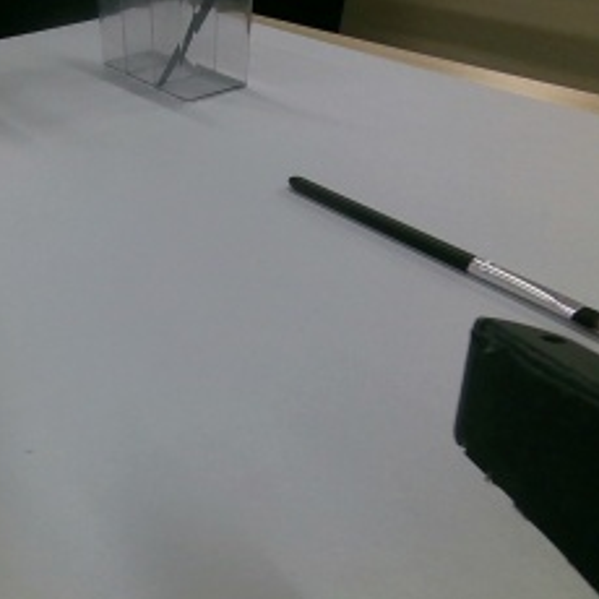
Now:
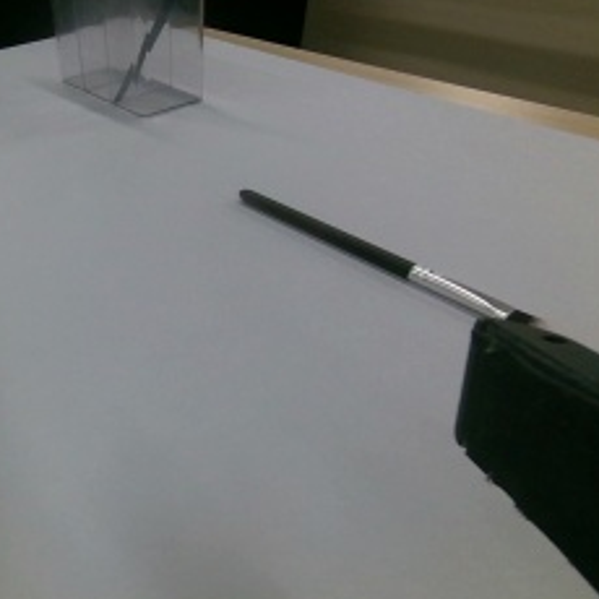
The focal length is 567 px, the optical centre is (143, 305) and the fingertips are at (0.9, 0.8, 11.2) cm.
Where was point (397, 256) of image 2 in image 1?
[456, 248]
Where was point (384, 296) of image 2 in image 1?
[439, 288]
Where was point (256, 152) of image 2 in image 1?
[303, 138]
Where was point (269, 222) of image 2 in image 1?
[321, 211]
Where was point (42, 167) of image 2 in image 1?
[87, 150]
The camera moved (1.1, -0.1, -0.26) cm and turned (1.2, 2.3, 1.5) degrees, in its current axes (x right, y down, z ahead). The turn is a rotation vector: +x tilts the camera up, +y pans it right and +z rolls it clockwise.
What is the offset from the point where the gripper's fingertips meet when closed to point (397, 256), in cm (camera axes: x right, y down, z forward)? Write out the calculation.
In image 1: (456, 248)
Lens distortion: small
With the camera's turn undone = (456, 248) rotated by (-1.2, -2.3, -1.5) degrees = (425, 253)
Disparity in x = 425 - 397 = 28 px
Pixels from centre = 425 - 143 = 282 px
Depth = (focal length · move right - pixels from centre · move ahead) / disparity = (567 · 1.1 - 282 · (-0.26)) / 28 = (623.7 - (-73.32)) / 28 = 697.02 / 28 = 24.9 cm
Right of the camera = (x - centre x) · depth / focal length = (397 - 143) · 24.9 / 567 = 11.2 cm
Down from the camera = (y - centre y) · depth / focal length = (256 - 305) · 24.9 / 567 = -2.2 cm
From the fingertips = (right, down, depth) - fingertips = (11.2, -2.2, 24.9) - (0.9, 0.8, 11.2) = (10.3, -3.0, 13.7) cm
Between the fingers? no
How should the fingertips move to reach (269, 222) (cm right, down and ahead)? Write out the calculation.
In image 1: (321, 211)
Lens distortion: small
With the camera's turn undone = (321, 211) rotated by (-1.2, -2.3, -1.5) degrees = (293, 220)
Disparity in x = 293 - 269 = 24 px
Pixels from centre = 293 - 143 = 150 px
Depth = (focal length · move right - pixels from centre · move ahead) / disparity = (567 · 1.1 - 150 · (-0.26)) / 24 = (623.7 - (-39)) / 24 = 662.7 / 24 = 27.6 cm
Right of the camera = (x - centre x) · depth / focal length = (269 - 143) · 27.6 / 567 = 6.1 cm
Down from the camera = (y - centre y) · depth / focal length = (222 - 305) · 27.6 / 567 = -4.0 cm
From the fingertips = (right, down, depth) - fingertips = (6.1, -4.0, 27.6) - (0.9, 0.8, 11.2) = (5.2, -4.8, 16.4) cm
Between the fingers? no
